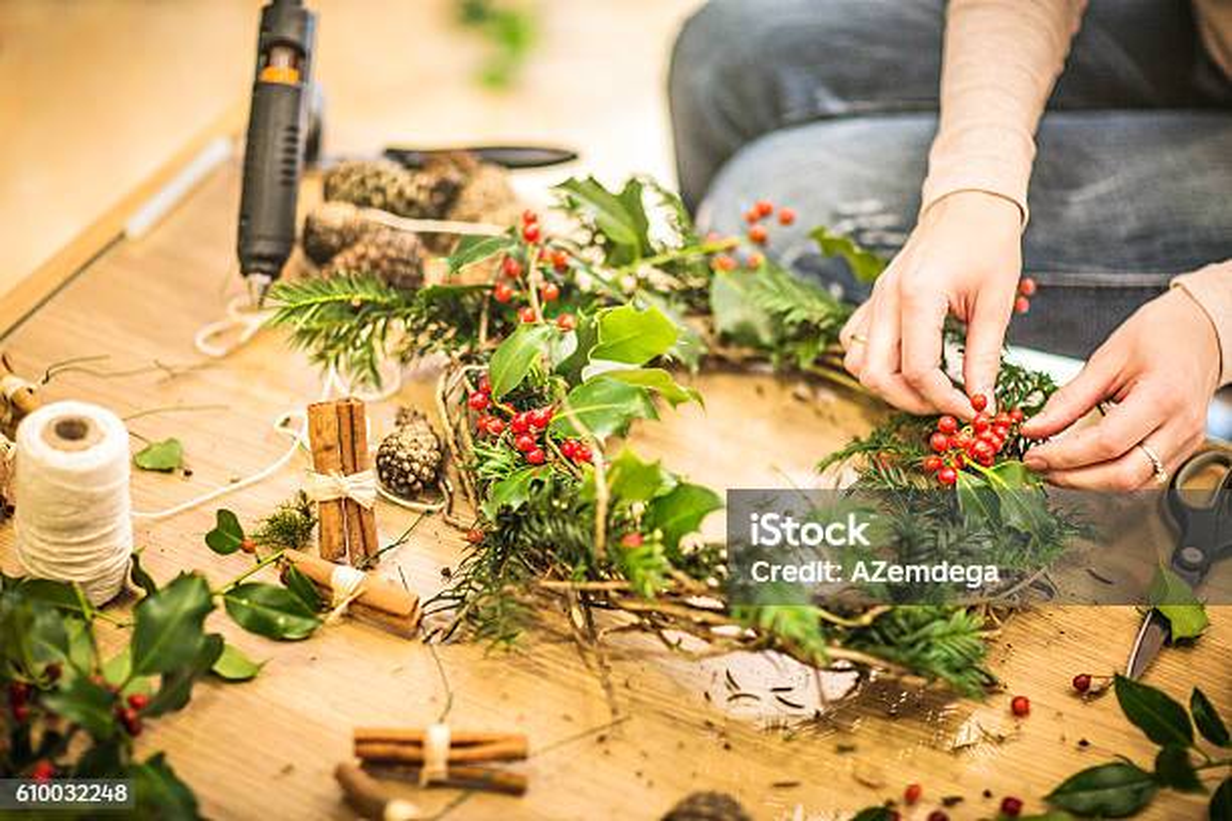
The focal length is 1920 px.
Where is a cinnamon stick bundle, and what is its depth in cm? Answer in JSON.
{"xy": [369, 598], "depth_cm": 90.7}
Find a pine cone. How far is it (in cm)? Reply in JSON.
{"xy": [393, 188], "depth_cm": 115.7}
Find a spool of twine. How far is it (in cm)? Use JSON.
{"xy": [75, 498], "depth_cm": 85.8}
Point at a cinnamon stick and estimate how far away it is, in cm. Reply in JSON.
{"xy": [327, 465], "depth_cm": 95.0}
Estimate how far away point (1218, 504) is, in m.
0.969
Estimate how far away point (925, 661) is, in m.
0.858
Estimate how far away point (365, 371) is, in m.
1.051
